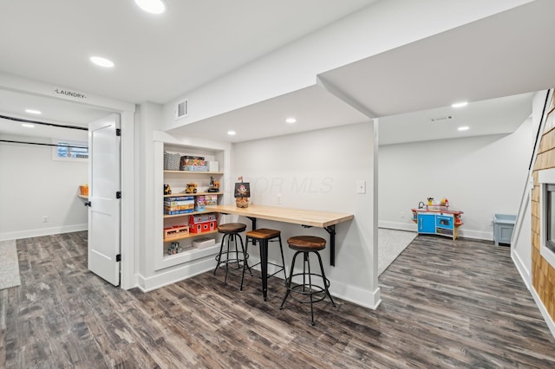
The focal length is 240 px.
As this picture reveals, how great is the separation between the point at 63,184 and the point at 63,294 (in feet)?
14.0

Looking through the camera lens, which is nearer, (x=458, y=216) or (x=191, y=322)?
(x=191, y=322)

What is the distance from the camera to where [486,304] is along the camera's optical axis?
2.53 meters

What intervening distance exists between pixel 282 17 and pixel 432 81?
106cm

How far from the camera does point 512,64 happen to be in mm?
1365

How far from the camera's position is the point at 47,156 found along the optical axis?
5.55m

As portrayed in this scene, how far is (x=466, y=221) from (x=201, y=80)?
6190 mm

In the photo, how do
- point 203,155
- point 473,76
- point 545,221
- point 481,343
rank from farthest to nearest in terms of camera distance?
point 203,155
point 545,221
point 481,343
point 473,76

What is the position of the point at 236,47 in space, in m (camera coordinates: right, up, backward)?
(-0.29, 0.98, -1.70)

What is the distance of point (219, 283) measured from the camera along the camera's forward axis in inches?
119

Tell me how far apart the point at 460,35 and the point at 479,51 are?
0.24 meters

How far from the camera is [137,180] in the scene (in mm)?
2969

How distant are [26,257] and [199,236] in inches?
121

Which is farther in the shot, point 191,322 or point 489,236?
point 489,236

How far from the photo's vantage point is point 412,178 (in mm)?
6148

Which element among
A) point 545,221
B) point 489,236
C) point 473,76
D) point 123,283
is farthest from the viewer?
point 489,236

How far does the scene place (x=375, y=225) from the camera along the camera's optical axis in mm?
2521

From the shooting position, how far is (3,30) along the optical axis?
1510 millimetres

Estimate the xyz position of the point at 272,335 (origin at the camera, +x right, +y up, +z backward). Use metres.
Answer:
(-0.04, -1.26, -2.00)

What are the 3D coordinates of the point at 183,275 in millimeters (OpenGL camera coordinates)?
(-1257, -1211, -3199)

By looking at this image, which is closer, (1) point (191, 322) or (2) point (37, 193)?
(1) point (191, 322)

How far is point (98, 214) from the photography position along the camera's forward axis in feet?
10.6

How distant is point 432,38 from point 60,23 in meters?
2.09
